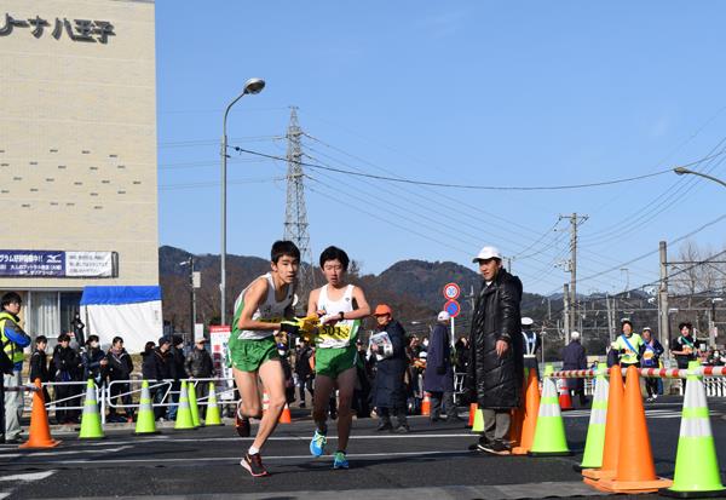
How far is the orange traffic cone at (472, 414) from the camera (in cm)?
1853.1
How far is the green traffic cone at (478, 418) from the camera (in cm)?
1608.6
